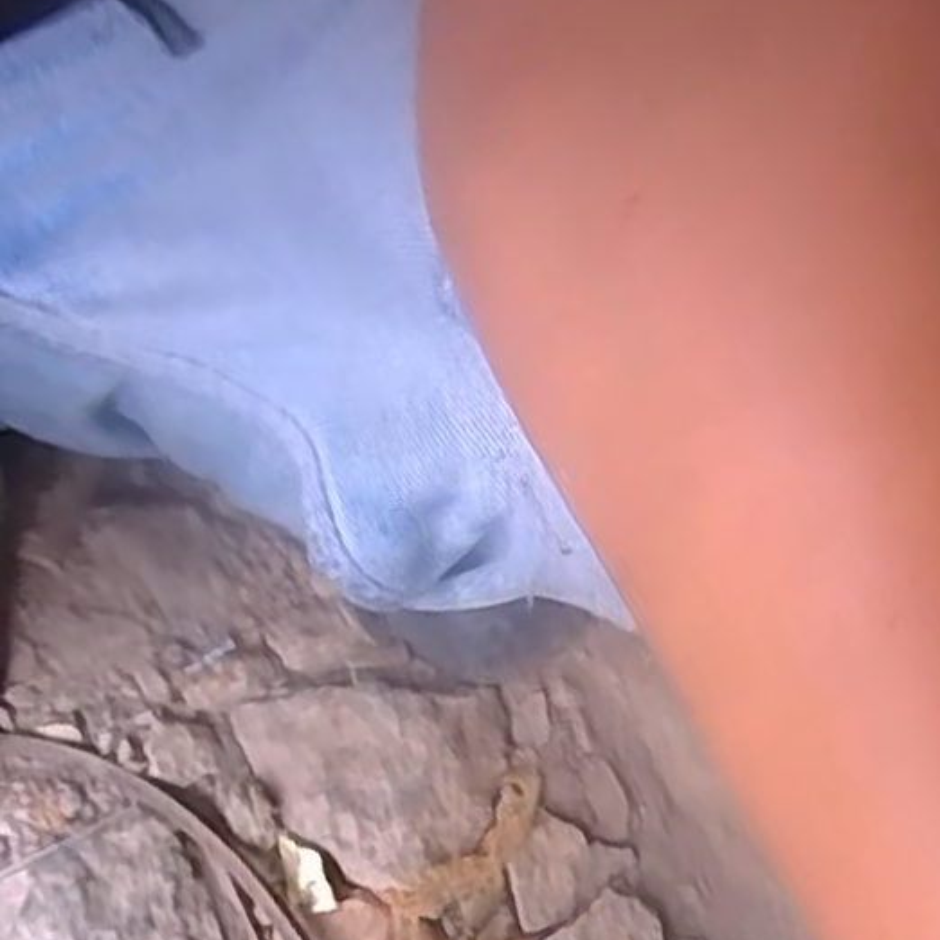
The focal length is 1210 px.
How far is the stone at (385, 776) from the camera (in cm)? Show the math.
Edge pixels: (235, 737), (506, 737)
Actual size ≈ 12.8 cm
Size in pixels = 506 − 235 = 271 px
Distance = focal length × actual size ÷ size in pixels = 1210 × 12.8 ÷ 271 = 57.2 cm
